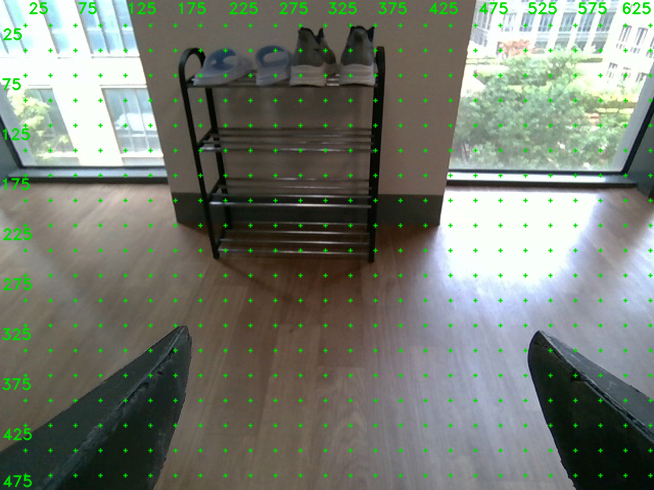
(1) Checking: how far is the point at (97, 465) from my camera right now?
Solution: 65 mm
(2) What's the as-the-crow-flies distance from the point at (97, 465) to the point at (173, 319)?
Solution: 999 mm
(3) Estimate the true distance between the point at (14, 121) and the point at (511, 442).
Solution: 2081 mm
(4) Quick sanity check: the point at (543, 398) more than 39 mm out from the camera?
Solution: Yes
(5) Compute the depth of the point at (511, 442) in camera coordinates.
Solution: 733 mm
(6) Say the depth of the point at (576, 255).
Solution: 1228 mm
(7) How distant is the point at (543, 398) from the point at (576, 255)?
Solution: 1337 mm
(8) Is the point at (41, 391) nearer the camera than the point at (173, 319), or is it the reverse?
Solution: The point at (41, 391)
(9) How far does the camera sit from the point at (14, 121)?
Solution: 1671 mm
